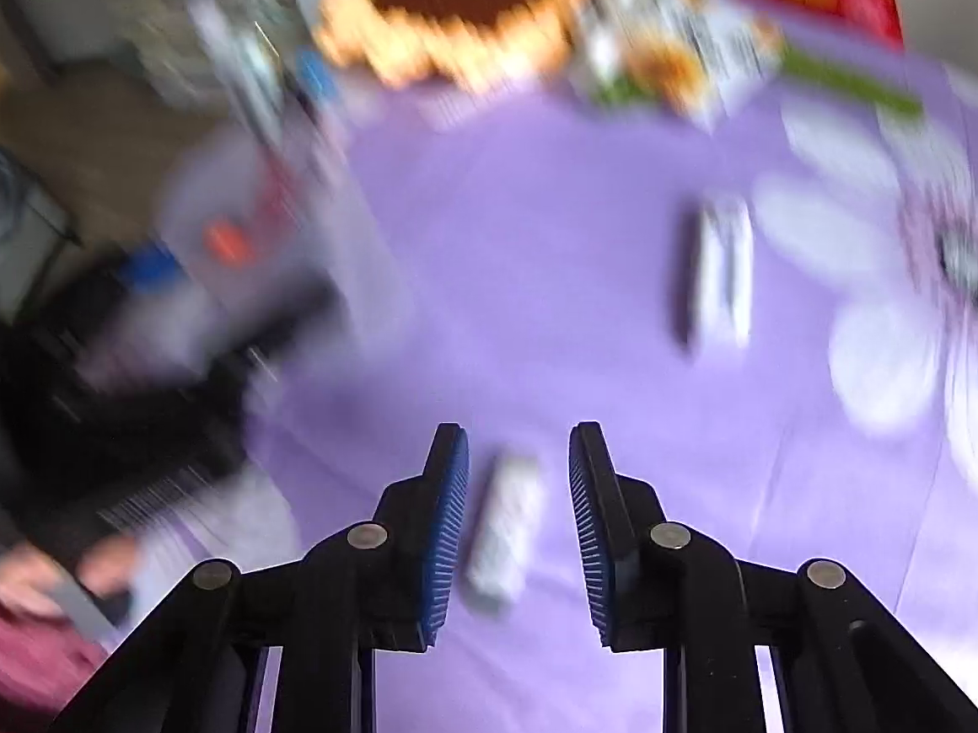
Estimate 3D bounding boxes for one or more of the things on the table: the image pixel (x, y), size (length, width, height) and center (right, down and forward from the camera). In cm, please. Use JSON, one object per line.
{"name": "small white box", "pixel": [722, 286], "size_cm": [7.4, 2.7, 1.8], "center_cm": [10.1, -3.9, 21.1]}

